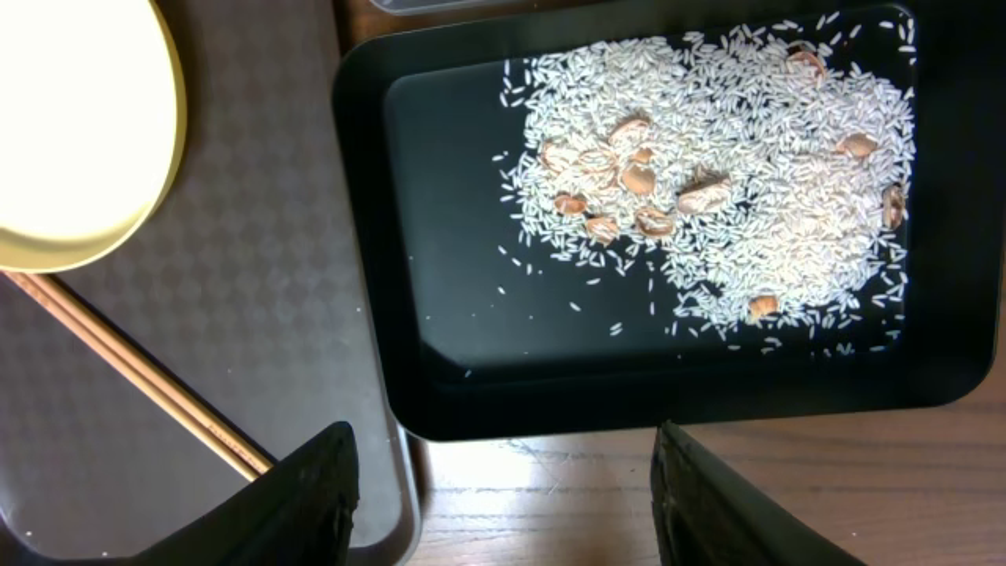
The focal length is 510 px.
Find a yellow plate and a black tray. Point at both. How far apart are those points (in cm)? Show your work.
Yellow plate: at (91, 93), depth ≈ 26.2 cm
Black tray: at (425, 120), depth ≈ 25.3 cm
Difference in the image plane ≈ 17.5 cm
Depth difference = 26.2 - 25.3 = 0.9 cm
Total distance = √(difference in the image plane² + depth difference²) = √(17.5² + 0.9²) = 17.5 cm
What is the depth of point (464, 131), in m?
0.252
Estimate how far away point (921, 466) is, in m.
0.275
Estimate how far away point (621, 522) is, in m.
0.299
